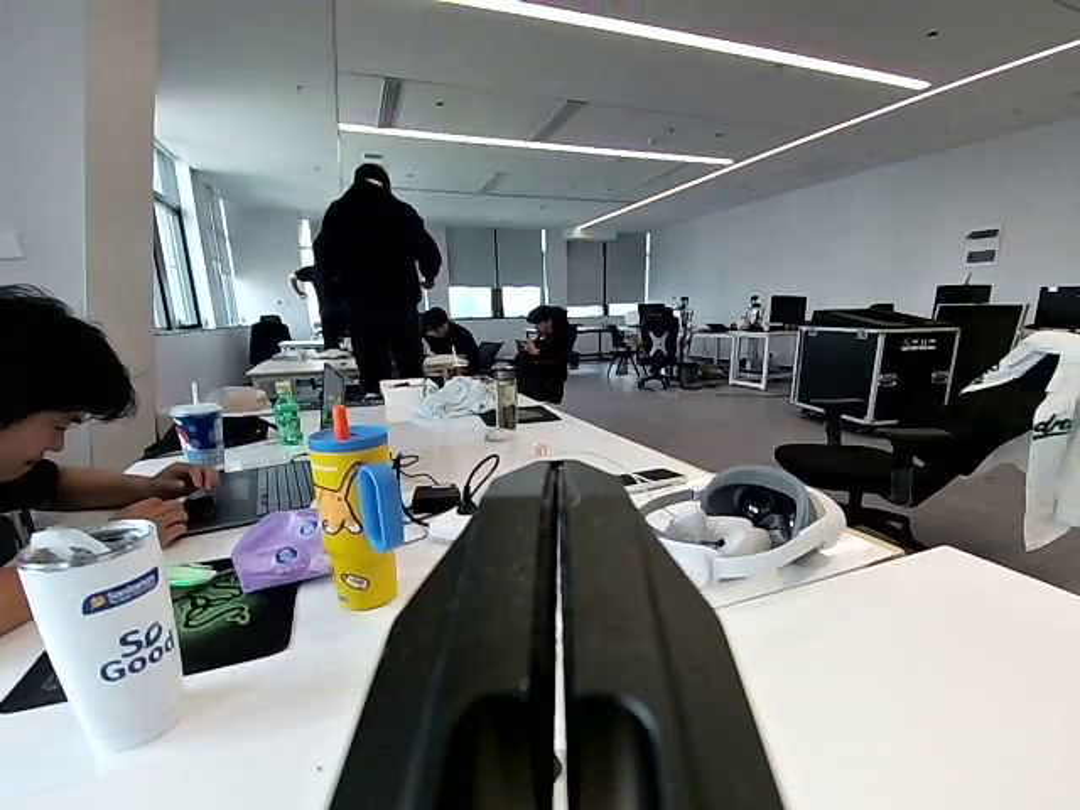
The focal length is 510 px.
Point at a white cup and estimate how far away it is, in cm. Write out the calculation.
Pixel: (102, 633)
Endpoints: (84, 531), (124, 748)
Apparent span = sqrt((124 - 84)**2 + (748 - 531)**2) = 221 px
Real span ~ 17.2 cm
Depth = focal length * real span / apparent span = 510 * 17.2 / 221 = 39.7 cm
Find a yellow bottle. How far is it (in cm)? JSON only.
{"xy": [356, 525], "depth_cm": 57.0}
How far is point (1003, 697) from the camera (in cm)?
42.6
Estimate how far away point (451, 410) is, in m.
1.712
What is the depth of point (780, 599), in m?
0.579
